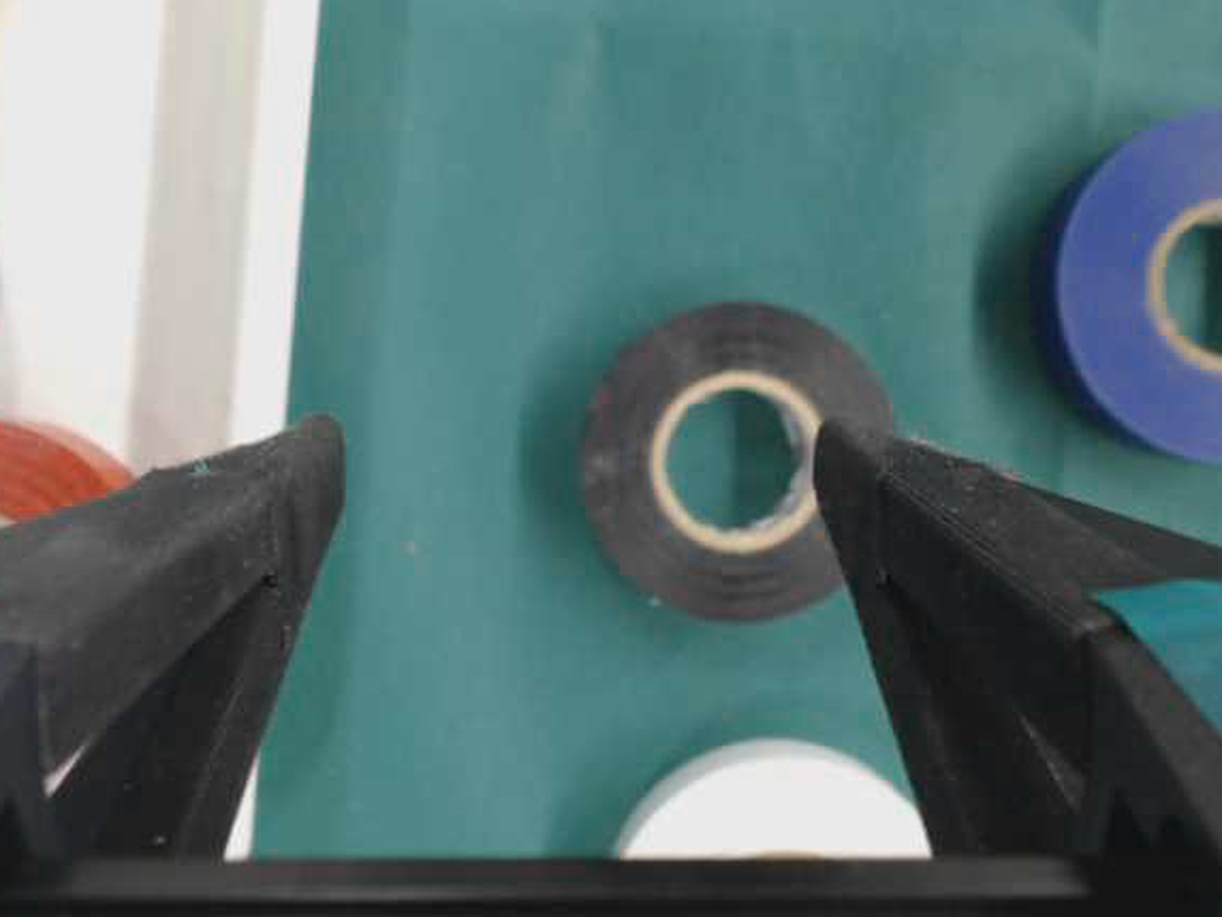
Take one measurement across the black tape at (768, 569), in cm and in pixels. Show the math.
Real size ≈ 6.7 cm
Edges: (678, 606), (776, 308)
Apparent size = √((776 - 678)² + (606 - 308)²) = 314 px
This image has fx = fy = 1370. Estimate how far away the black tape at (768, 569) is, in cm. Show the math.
Distance = focal length · real size / apparent size = 1370 · 6.7 / 314 = 29.2 cm
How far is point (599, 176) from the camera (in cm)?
31.0
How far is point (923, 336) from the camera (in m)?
0.31
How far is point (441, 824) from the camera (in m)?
0.30
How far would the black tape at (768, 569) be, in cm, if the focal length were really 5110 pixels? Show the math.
Distance = focal length · real size / apparent size = 5110 · 6.7 / 314 = 109.0 cm
